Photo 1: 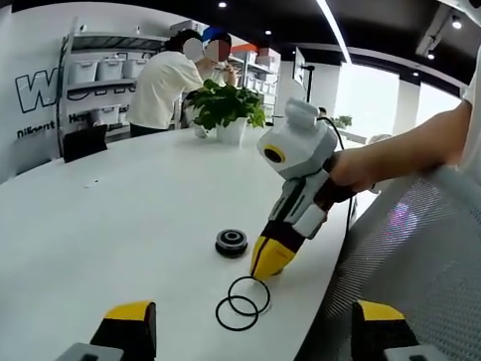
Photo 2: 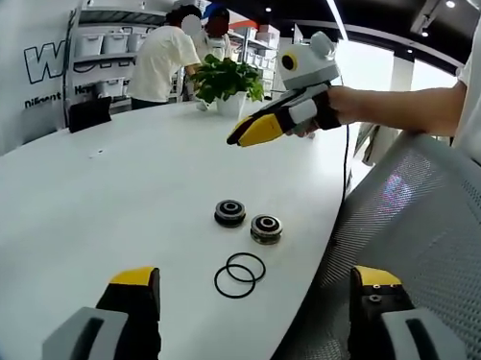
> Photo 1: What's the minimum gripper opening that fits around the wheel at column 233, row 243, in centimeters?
Approximately 4.4 cm
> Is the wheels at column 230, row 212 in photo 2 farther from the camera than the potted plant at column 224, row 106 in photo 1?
No
